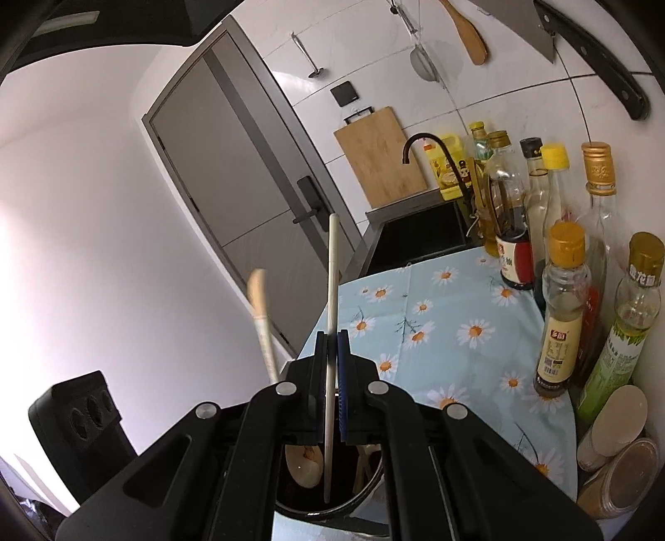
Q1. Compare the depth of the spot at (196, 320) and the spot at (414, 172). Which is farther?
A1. the spot at (196, 320)

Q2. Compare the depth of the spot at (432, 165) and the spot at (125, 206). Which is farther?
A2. the spot at (125, 206)

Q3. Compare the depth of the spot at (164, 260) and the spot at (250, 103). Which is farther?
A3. the spot at (164, 260)

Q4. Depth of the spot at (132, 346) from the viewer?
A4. 99 cm

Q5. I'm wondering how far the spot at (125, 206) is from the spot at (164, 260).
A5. 42 cm

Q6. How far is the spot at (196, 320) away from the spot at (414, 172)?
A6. 139 cm

